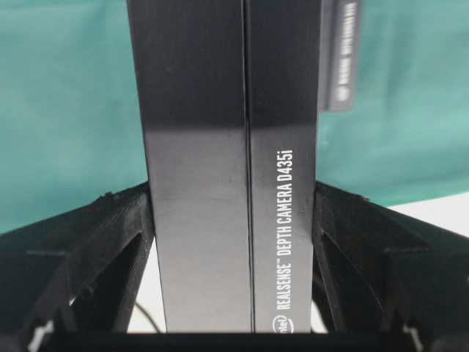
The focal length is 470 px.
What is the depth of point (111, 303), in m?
0.128
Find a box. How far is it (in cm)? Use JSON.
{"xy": [220, 147], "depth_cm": 14.3}
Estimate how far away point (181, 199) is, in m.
0.149
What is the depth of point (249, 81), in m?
0.137
